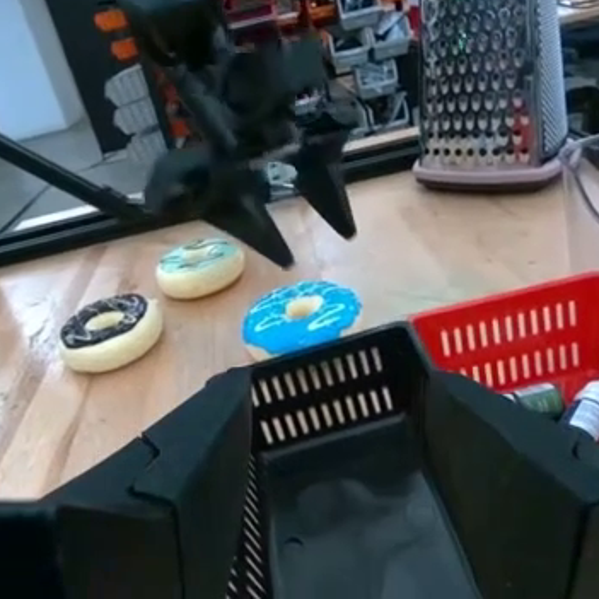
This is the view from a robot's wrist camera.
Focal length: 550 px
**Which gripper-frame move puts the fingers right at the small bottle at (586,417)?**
132 mm to the right, then 89 mm down, then 126 mm forward

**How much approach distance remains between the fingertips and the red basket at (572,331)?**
179 mm

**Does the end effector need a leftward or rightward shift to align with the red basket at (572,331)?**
right

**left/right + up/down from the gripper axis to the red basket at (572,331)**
147 mm to the right, then 69 mm down

